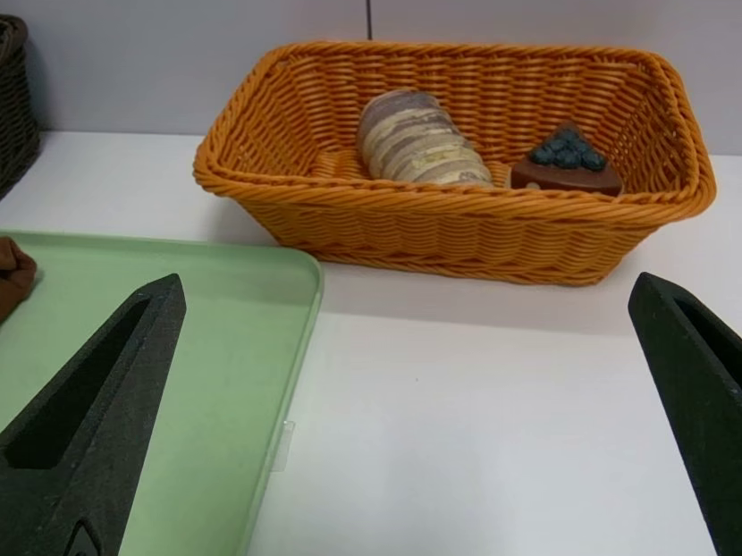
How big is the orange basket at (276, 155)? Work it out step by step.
Physical size: about 29.5 cm
Edges: (196, 156), (711, 169)
Apparent size = sqrt((711 - 196)^2 + (169 - 156)^2) = 515 px
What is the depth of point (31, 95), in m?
0.56
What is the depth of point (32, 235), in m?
0.45
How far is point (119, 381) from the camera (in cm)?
8.5
